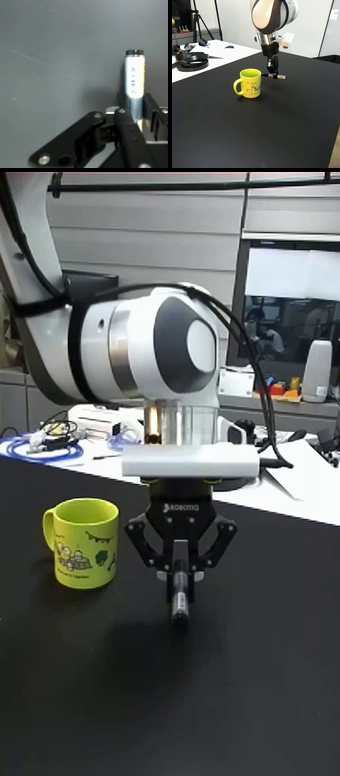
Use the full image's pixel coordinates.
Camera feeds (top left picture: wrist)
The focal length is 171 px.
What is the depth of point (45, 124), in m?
0.208
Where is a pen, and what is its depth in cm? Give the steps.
Location: (134, 74)
Edge pixels: (124, 85), (144, 86)
Size in the image = sqrt((144 - 124)^2 + (86 - 85)^2) = 20 px
Real size: about 1.9 cm
Distance from the camera = focal length * real size / size in the image = 171 * 1.9 / 20 = 16.2 cm
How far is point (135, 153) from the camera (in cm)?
7.7
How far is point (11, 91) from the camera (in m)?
0.206
